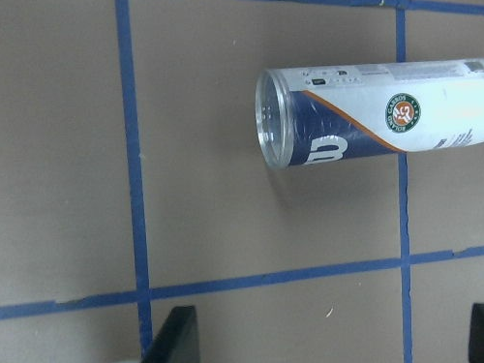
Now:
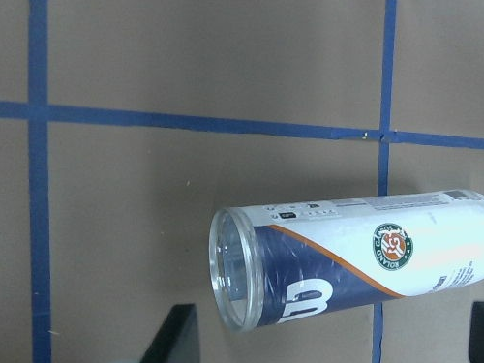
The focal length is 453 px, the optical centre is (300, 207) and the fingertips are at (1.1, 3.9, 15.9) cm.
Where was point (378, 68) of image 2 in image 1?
out of view
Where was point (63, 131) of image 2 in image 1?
[140, 0]
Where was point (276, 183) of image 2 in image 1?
[308, 47]
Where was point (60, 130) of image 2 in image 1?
[137, 0]
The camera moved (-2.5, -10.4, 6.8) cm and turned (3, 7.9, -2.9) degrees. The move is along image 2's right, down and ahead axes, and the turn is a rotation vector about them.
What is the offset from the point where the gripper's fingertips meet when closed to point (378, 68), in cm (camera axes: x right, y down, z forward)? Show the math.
Same point in image 1: out of view, so can't triangulate
Depth by eye: about 36.4 cm
Right of the camera = (x - centre x) * depth / focal length = (378 - 300) * 36.4 / 453 = 6.3 cm
Down from the camera = (y - centre y) * depth / focal length = (68 - 207) * 36.4 / 453 = -11.2 cm
Offset = (right, down, depth) - fingertips = (6.3, -11.2, 36.4) - (1.1, 3.9, 15.9) = (5.2, -15.1, 20.5) cm
Between the fingers? no
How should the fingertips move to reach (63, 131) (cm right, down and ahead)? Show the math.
Same point in image 1: (140, 0)
Lens distortion: small
Without the rotation = (140, 0) rotated by (-3, -7.9, 2.9) degrees = (81, 7)
Shift in y = 7 - 131 = -124 px
Pixels from centre = 7 - 207 = -200 px
Depth = (focal length * move down - pixels from centre * move ahead) / shift = (453 * (-10.4) - (-200) * 6.8) / (-124) = (-4711.2 - (-1360)) / (-124) = -3351.2 / (-124) = 27.0 cm
Right of the camera = (x - centre x) * depth / focal length = (63 - 300) * 27.0 / 453 = -14.1 cm
Down from the camera = (y - centre y) * depth / focal length = (131 - 207) * 27.0 / 453 = -4.5 cm
Offset = (right, down, depth) - fingertips = (-14.1, -4.5, 27.0) - (1.1, 3.9, 15.9) = (-15.2, -8.4, 11.1) cm
Between the fingers? no
